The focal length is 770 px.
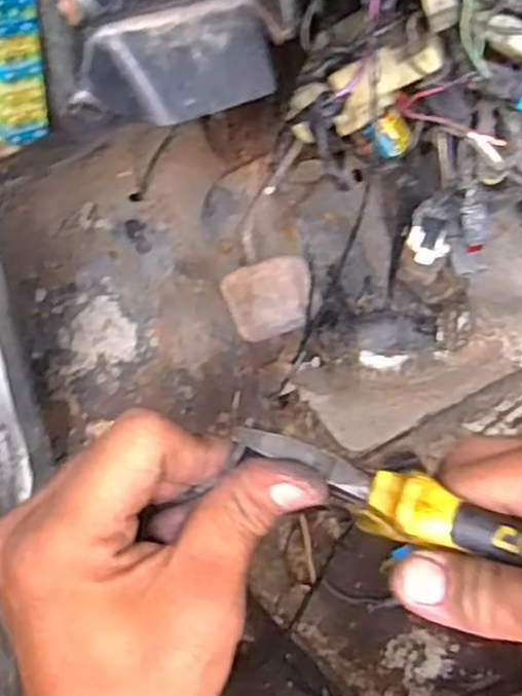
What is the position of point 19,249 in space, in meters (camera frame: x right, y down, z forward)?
(-0.189, -0.078, 0.609)

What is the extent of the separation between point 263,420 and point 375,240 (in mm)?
177

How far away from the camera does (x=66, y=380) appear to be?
0.591 m

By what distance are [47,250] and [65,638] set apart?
17.04 inches

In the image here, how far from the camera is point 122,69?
327 mm

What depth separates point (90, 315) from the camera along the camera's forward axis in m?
0.603

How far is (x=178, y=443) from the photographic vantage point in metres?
0.244

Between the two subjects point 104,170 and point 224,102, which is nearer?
point 224,102

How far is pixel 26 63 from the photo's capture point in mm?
331

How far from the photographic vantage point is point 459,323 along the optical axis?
0.657 m

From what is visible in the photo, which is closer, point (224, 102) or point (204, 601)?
point (204, 601)

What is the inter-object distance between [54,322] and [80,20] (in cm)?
31.9

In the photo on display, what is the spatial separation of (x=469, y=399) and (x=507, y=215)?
258 millimetres

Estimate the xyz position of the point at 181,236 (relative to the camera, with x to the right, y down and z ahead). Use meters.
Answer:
(-0.067, -0.095, 0.654)

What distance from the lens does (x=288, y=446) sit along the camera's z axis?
264mm

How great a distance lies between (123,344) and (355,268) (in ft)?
0.641

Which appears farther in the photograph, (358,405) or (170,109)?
(358,405)

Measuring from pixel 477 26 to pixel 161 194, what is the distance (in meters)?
0.350

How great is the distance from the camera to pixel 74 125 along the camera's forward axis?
0.371 metres

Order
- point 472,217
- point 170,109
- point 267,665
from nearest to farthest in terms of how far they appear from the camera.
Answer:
point 170,109 → point 472,217 → point 267,665

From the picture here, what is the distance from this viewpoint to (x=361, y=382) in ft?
2.160

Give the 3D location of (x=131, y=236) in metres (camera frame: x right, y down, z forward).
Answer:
(-0.107, -0.093, 0.639)

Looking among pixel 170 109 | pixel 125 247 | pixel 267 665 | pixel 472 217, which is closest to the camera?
pixel 170 109
